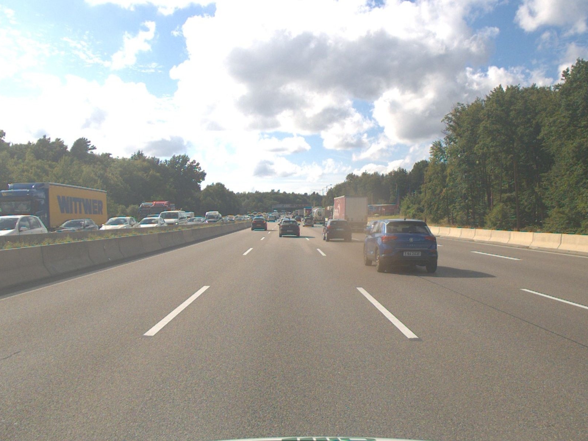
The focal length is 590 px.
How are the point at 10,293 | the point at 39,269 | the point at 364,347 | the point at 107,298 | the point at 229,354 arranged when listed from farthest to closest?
the point at 39,269 → the point at 10,293 → the point at 107,298 → the point at 364,347 → the point at 229,354

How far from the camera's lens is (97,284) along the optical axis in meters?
13.8

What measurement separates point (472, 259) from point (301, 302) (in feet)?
45.2

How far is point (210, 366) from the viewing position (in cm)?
624

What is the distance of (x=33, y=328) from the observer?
8.39 meters

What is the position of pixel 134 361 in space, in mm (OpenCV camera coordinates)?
(-1732, 1453, 6462)

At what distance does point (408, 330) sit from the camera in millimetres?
8294

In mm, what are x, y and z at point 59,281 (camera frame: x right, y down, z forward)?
(-5710, 1414, 14500)

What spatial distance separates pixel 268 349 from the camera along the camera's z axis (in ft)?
23.1

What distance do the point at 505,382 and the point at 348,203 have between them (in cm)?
5863

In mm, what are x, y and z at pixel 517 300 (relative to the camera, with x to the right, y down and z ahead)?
(4320, 1471, 11460)

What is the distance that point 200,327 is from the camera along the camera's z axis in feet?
27.7

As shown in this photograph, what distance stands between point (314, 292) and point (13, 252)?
6.95 m

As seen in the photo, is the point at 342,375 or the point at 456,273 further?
the point at 456,273

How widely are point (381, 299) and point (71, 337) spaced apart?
591 centimetres

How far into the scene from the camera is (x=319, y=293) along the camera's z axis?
491 inches

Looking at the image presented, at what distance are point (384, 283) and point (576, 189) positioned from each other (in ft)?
228

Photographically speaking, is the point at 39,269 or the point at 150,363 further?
the point at 39,269

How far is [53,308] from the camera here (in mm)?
10298

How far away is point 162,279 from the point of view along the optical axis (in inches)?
594

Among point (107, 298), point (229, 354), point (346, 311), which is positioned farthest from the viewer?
point (107, 298)

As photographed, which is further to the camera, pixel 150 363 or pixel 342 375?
pixel 150 363

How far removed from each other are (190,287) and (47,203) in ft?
102
